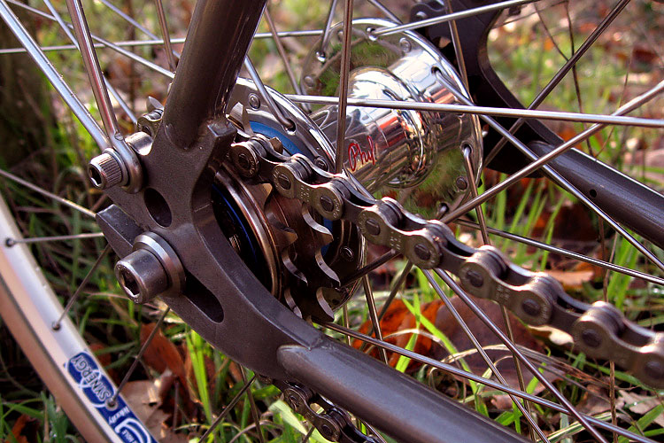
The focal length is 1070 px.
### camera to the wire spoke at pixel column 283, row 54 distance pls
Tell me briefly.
Close to 0.374 metres.

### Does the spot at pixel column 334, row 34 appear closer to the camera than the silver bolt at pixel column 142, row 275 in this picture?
no

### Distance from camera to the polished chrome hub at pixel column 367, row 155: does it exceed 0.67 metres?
no

